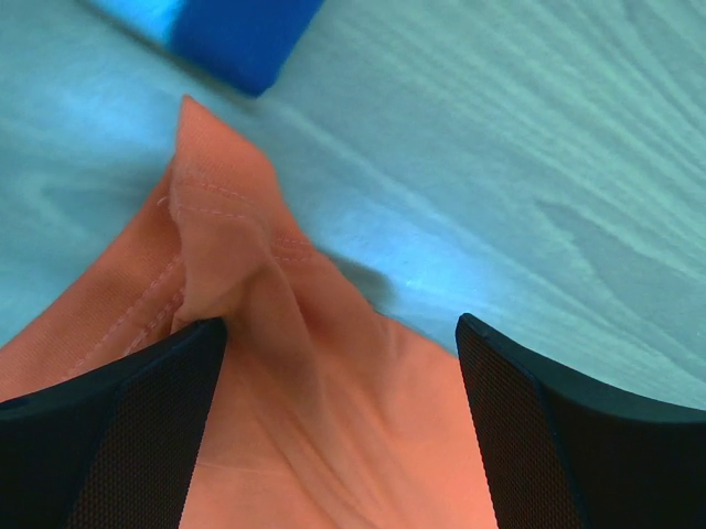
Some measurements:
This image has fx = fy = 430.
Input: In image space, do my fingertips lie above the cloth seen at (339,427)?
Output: Yes.
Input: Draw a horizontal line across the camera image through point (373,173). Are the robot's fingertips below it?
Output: Yes.
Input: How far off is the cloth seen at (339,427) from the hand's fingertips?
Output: Roughly 4.9 cm.
